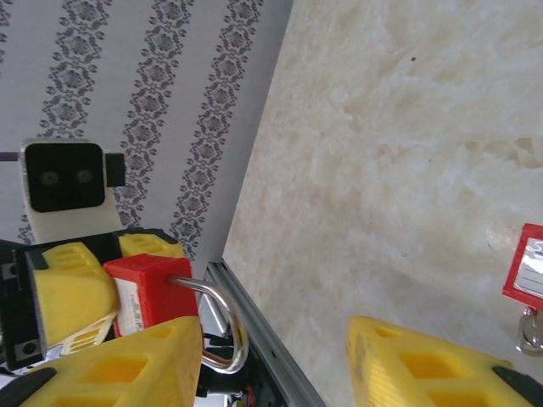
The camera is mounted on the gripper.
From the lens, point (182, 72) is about 0.663 m away.
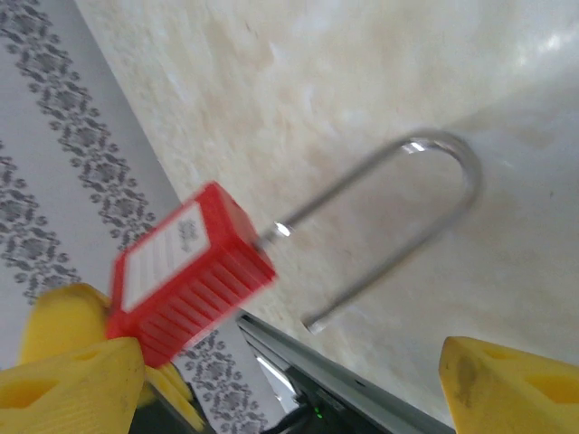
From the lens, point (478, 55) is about 0.075 m away.
